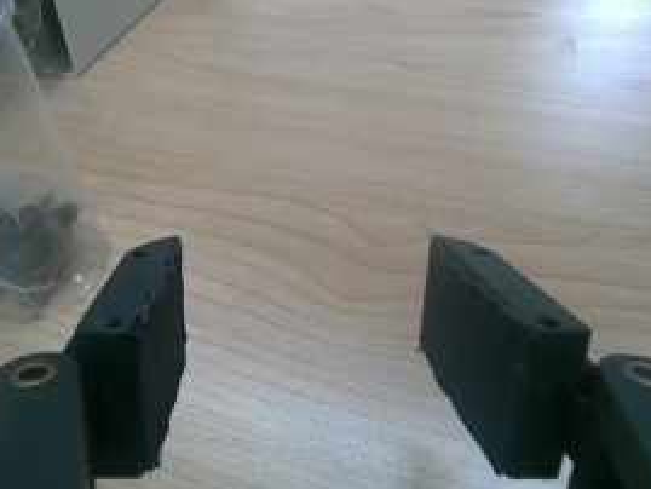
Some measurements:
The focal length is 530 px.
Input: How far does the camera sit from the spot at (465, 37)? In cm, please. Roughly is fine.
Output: 27 cm.
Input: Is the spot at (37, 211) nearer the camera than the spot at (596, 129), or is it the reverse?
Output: The spot at (37, 211).
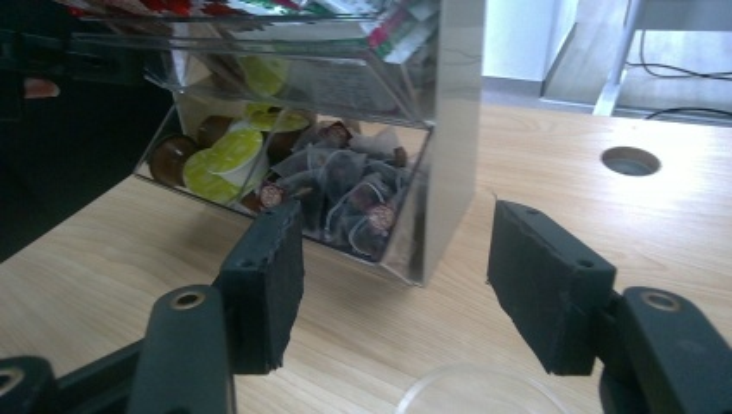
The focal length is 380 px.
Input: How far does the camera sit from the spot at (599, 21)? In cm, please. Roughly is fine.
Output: 229 cm.
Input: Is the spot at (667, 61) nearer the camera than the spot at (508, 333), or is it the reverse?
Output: The spot at (508, 333).
